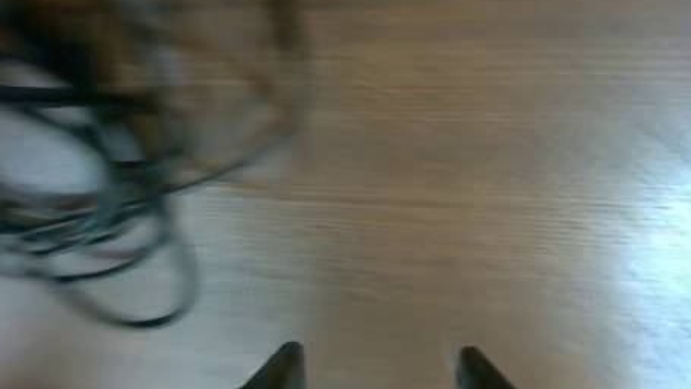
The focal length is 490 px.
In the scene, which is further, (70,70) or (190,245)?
(190,245)

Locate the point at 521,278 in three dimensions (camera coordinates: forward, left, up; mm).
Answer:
(176, -65, -31)

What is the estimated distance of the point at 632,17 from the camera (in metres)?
0.121

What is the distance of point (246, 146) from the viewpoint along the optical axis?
178 millimetres

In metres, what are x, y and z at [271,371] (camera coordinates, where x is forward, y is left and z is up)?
(0.080, 0.012, -0.028)

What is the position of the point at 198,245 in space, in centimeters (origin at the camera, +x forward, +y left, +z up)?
(21.3, 6.1, -2.1)

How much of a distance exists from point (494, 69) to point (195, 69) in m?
0.096

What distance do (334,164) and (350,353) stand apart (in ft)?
0.325

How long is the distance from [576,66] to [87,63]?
0.525 ft

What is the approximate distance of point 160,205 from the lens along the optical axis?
8.12 inches

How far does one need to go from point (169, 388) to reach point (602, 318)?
0.759ft

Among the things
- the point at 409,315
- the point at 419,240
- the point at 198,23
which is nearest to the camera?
the point at 198,23

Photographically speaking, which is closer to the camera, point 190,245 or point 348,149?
point 348,149

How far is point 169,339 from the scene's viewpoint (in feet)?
0.847

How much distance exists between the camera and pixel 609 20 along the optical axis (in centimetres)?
12.3

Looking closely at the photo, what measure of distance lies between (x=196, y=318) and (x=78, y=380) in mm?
123

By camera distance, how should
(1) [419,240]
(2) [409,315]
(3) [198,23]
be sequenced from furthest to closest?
(2) [409,315]
(1) [419,240]
(3) [198,23]

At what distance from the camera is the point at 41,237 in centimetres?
23.9

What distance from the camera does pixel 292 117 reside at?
0.166 meters

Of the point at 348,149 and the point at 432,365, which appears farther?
the point at 432,365

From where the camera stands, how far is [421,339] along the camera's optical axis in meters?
0.208

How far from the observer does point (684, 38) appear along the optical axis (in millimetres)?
120

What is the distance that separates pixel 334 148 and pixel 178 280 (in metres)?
0.109
